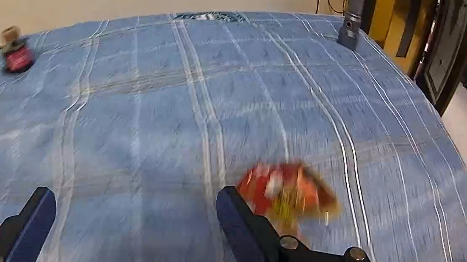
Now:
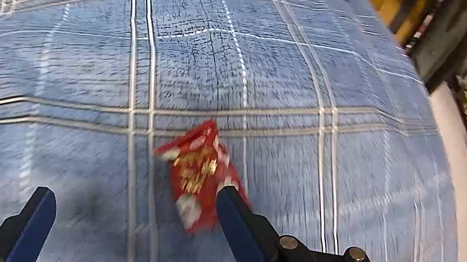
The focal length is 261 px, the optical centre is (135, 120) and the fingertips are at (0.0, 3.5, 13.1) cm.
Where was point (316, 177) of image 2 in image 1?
[348, 204]
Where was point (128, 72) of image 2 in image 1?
[202, 147]
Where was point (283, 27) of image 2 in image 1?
[308, 92]
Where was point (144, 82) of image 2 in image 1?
[215, 155]
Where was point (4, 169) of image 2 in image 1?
[117, 232]
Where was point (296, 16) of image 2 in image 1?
[315, 80]
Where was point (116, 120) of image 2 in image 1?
[198, 185]
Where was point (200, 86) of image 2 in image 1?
[254, 151]
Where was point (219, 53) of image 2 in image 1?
[265, 124]
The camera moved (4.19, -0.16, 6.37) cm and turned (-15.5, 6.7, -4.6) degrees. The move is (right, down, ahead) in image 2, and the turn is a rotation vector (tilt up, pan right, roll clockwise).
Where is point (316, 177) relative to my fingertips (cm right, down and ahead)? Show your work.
In image 1: (348, 204)
Lens distortion: too large to triangulate
Depth by eye ≈ 17.0 cm
Right of the camera ≈ 14.6 cm
Down from the camera ≈ 4.6 cm
Offset = (right, down, depth) − fingertips = (14.6, 4.6, 17.0) − (0.0, 3.5, 13.1) = (14.6, 1.1, 3.9) cm
If I closed now, would that point be between the fingertips? no
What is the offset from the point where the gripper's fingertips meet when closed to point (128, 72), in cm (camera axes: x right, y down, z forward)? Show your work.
In image 1: (202, 147)
Lens distortion: small
Corrected for the turn = (202, 147) rotated by (15.5, -6.7, 4.6) degrees = (171, 80)
Disparity in x = 171 − 128 = 43 px
Pixels from centre = 171 − 135 = 36 px
Depth = (focal length × move right − pixels from centre × move ahead) ÷ disparity = (261 × 4.19 − 36 × 6.37) ÷ 43 = (1093.59 − 229.32) ÷ 43 = 864.27 ÷ 43 = 20.1 cm
Right of the camera = (x − centre x) × depth ÷ focal length = (128 − 135) × 20.1 ÷ 261 = -0.5 cm
Down from the camera = (y − centre y) × depth ÷ focal length = (72 − 120) × 20.1 ÷ 261 = -3.7 cm
Offset = (right, down, depth) − fingertips = (-0.5, -3.7, 20.1) − (0.0, 3.5, 13.1) = (-0.5, -7.2, 7.0) cm
If I closed now, would that point be between the fingertips? no
